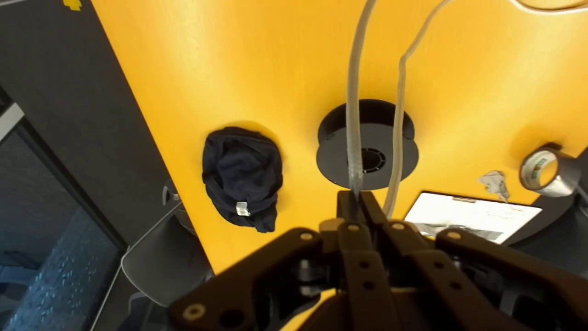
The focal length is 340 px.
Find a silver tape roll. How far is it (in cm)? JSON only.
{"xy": [562, 185], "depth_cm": 63.8}
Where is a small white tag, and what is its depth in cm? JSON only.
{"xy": [241, 205], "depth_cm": 79.0}
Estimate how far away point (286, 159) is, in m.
0.801
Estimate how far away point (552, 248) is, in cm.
102.5
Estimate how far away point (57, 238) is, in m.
3.142
